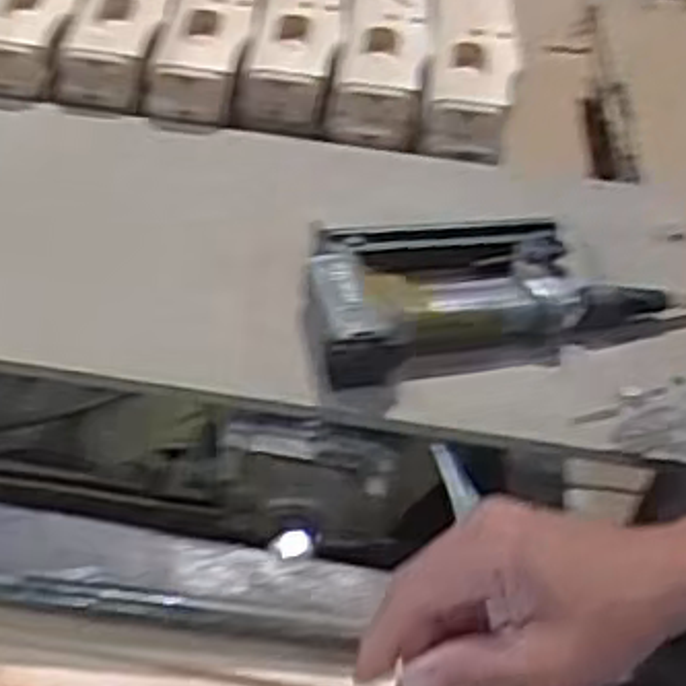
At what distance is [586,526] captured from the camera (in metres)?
0.511

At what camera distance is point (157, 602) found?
639 millimetres

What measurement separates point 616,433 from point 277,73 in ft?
1.285

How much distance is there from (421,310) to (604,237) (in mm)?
185

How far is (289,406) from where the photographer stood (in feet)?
2.402

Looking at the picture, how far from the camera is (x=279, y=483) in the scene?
735 mm

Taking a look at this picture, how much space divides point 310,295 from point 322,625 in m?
0.232

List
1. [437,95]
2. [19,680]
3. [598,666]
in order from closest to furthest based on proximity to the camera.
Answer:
[598,666] < [19,680] < [437,95]

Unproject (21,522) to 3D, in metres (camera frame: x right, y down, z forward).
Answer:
(-0.194, 0.108, 0.689)

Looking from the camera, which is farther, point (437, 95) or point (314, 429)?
point (437, 95)

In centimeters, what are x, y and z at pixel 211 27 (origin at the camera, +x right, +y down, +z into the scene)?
(-10.9, -26.0, 95.4)

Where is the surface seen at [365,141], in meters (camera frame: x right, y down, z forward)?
(0.018, -0.162, 0.930)

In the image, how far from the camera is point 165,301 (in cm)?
76.4

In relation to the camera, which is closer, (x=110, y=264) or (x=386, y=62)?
(x=110, y=264)

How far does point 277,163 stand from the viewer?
0.887 meters

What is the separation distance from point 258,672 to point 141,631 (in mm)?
69

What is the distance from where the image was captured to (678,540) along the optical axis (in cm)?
51.2

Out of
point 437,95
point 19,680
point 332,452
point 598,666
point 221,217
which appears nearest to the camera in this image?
point 598,666

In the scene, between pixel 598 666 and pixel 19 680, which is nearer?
pixel 598 666

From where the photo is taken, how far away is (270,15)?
3.174 feet

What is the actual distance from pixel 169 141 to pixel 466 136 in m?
0.235

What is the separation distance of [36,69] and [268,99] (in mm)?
184

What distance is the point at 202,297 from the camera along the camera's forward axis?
77.3 cm
